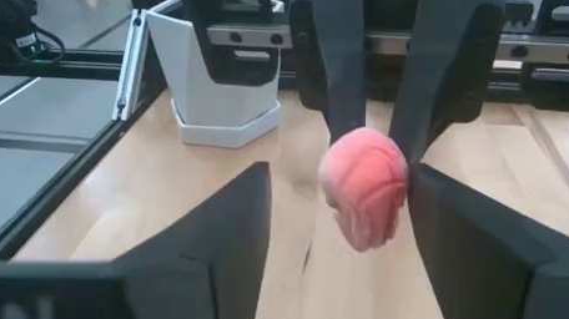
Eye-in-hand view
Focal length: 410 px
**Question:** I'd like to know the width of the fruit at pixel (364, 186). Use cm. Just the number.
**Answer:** 2.3

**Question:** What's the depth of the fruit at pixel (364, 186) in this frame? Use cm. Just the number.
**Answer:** 10.5

